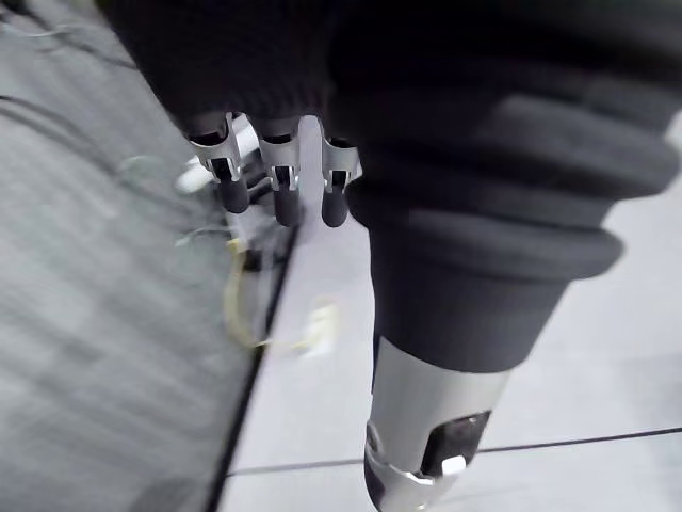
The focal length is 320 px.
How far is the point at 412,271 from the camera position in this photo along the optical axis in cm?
6.2

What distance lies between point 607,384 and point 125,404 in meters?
0.887

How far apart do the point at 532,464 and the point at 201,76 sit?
60.4 centimetres

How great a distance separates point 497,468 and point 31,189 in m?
0.963

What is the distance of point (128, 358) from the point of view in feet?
2.244

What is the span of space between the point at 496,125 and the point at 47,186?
2.858ft

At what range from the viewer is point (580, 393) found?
0.508 metres

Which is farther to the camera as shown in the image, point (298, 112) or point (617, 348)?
point (617, 348)

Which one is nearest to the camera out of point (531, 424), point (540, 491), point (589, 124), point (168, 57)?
point (589, 124)

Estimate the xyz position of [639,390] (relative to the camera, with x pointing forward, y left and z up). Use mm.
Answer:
(475, -435, -188)

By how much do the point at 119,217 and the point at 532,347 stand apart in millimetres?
888

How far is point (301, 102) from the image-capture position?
0.073 m

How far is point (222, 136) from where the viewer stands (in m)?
0.142

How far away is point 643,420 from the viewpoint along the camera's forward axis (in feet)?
1.478

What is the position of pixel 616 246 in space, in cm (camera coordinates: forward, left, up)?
(6.8, -5.7, 0.4)

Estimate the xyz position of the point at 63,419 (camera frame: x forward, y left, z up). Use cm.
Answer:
(56.6, 51.0, -27.5)

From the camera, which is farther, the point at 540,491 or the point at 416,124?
the point at 540,491

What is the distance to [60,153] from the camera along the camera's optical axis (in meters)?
0.668

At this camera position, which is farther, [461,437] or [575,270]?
[461,437]

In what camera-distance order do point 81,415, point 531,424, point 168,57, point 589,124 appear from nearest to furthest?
point 589,124
point 168,57
point 531,424
point 81,415

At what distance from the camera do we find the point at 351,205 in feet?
0.236

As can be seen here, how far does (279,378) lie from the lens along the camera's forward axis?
0.772 metres
